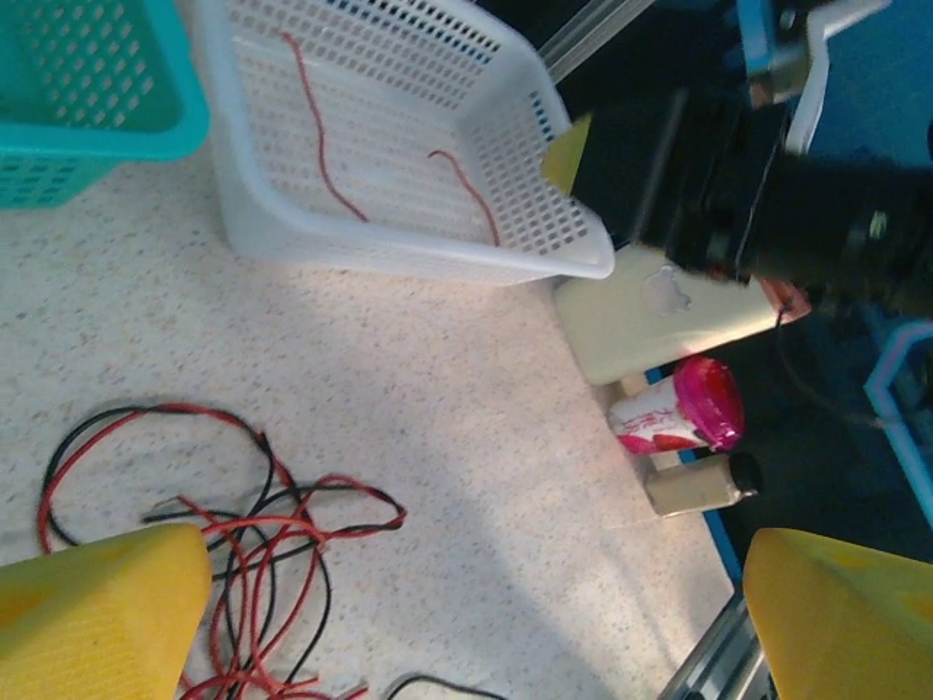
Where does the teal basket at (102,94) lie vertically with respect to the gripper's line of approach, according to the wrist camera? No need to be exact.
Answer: up: 6 cm
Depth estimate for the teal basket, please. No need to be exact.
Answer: 29 cm
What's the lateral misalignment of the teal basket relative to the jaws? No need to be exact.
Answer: left: 19 cm
